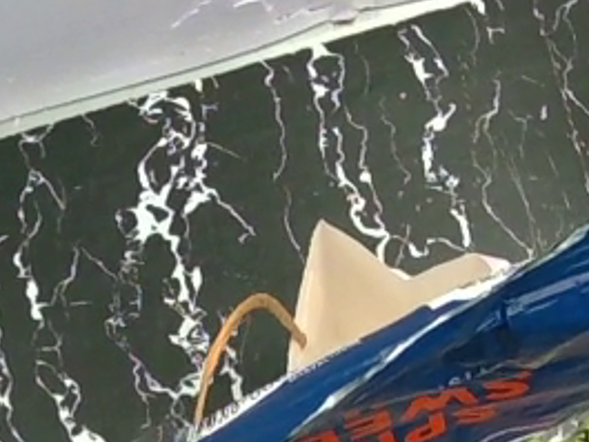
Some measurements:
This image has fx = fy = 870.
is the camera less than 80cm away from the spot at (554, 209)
yes
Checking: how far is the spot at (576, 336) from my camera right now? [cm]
12.1cm
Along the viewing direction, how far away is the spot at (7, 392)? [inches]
22.0in
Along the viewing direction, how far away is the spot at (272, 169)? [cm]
58.4cm
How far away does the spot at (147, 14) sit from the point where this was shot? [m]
0.579m
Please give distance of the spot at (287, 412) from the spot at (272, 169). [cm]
46.8cm
